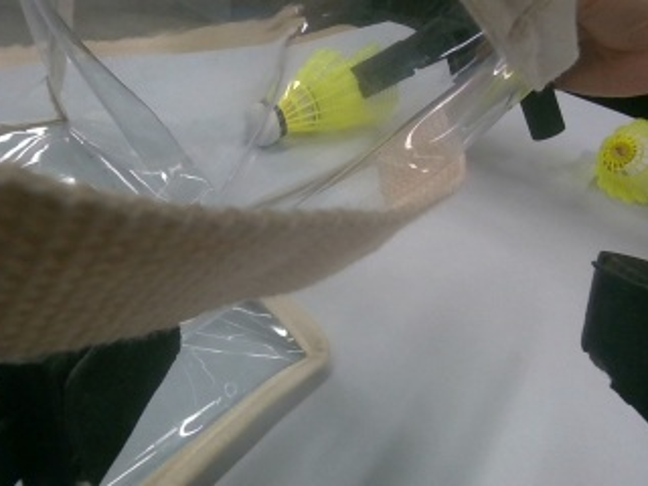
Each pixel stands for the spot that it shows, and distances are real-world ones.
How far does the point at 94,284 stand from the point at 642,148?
0.41 m

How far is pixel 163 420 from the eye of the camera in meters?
0.15

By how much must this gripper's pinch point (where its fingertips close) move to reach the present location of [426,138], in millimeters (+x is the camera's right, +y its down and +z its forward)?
(15, -35, 8)

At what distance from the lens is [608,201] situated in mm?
335

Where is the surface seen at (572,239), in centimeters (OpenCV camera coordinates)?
(16.3, -0.2, 28.2)

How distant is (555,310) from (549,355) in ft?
0.11

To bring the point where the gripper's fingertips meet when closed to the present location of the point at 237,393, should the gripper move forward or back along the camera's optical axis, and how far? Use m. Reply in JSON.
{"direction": "forward", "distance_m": 0.045}

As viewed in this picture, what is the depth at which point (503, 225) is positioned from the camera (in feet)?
0.92

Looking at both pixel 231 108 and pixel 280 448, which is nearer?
pixel 280 448

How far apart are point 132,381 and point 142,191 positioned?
7.63 inches

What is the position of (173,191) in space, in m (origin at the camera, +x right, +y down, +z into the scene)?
(-0.085, -0.029, 0.250)

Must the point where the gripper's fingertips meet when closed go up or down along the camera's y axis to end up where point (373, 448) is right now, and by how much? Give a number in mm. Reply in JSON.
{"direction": "down", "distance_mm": 66}

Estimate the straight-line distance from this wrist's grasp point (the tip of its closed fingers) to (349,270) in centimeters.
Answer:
11.1

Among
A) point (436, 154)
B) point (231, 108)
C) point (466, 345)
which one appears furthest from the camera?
point (231, 108)

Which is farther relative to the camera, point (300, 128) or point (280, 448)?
point (300, 128)

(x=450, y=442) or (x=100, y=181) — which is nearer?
(x=450, y=442)

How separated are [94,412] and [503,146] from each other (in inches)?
15.06

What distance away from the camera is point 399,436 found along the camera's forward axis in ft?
0.52

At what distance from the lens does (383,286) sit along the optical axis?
8.59 inches

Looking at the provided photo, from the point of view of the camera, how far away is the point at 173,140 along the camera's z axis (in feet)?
0.95

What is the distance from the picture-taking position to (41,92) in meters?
0.31

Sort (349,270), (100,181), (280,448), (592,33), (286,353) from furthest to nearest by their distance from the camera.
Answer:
1. (592,33)
2. (100,181)
3. (349,270)
4. (286,353)
5. (280,448)

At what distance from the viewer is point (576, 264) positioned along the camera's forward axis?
26.2 cm

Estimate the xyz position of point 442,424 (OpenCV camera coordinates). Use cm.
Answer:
(4.5, 6.9, 16.5)

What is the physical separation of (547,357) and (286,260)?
0.626 ft

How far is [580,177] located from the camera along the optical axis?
36.0cm

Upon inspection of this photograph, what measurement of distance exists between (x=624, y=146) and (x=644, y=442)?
0.839 ft
